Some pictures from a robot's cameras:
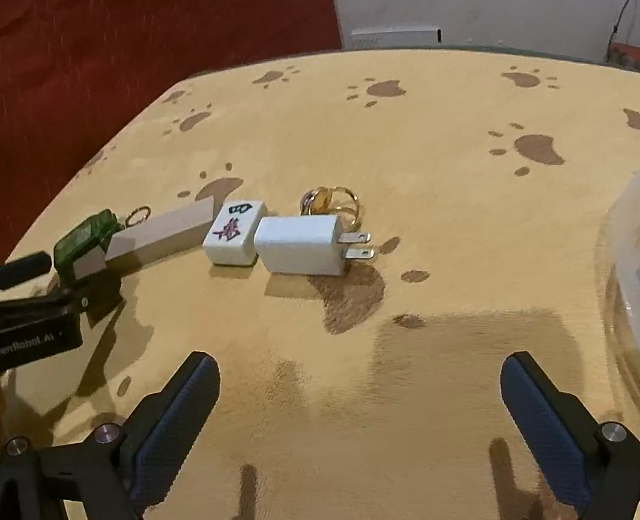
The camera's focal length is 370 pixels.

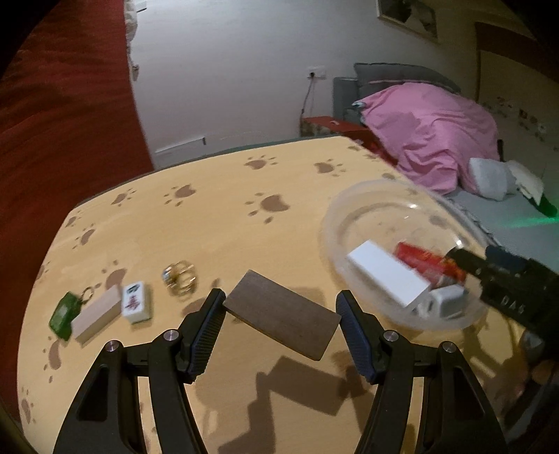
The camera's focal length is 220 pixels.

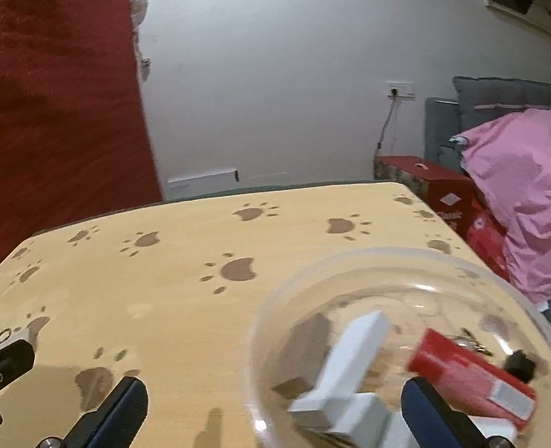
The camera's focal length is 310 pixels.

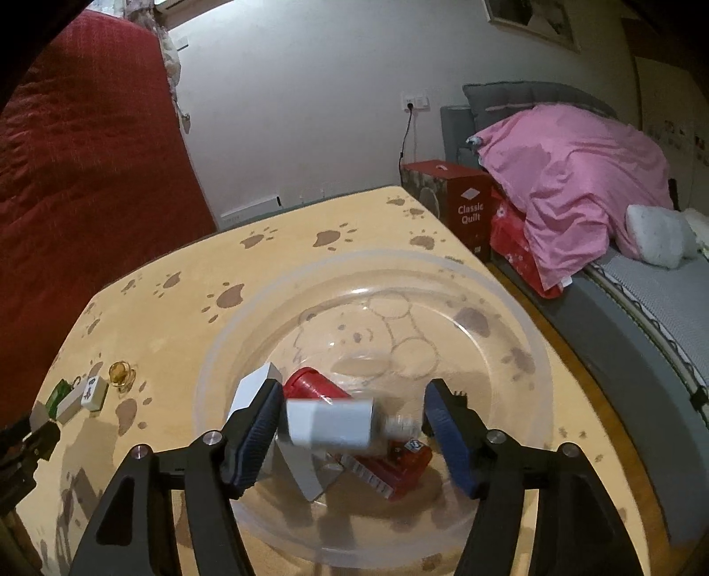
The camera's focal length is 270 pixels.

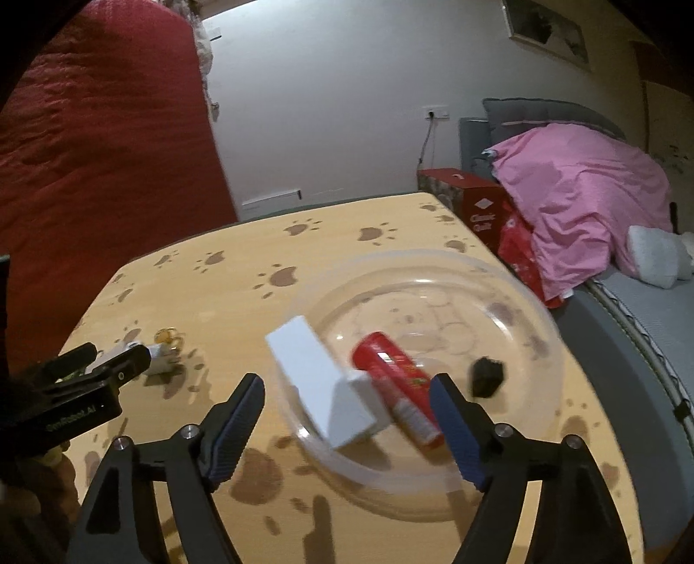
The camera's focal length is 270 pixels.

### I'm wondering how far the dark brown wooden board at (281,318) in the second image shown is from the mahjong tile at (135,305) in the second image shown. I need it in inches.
6.4

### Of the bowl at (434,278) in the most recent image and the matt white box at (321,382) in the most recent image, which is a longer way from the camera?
bowl

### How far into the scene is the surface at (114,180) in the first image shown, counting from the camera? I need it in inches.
13.7

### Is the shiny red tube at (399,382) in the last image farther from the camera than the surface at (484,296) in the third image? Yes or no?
no

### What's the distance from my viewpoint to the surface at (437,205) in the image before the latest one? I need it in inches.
48.2

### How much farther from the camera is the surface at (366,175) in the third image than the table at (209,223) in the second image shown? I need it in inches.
56.9

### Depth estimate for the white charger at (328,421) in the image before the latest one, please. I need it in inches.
3.8

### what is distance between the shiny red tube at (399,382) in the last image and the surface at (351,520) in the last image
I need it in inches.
3.8

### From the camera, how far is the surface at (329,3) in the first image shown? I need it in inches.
50.5

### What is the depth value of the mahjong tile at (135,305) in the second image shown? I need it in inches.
6.8

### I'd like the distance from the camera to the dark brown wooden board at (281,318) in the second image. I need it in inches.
4.2

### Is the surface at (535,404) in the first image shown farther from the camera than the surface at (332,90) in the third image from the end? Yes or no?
no

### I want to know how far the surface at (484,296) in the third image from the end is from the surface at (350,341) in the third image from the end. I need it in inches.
6.1

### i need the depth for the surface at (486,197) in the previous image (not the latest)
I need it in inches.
45.3

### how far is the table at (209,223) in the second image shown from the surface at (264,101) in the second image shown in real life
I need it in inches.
59.2

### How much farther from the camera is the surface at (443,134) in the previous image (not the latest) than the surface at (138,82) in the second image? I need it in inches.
16.5

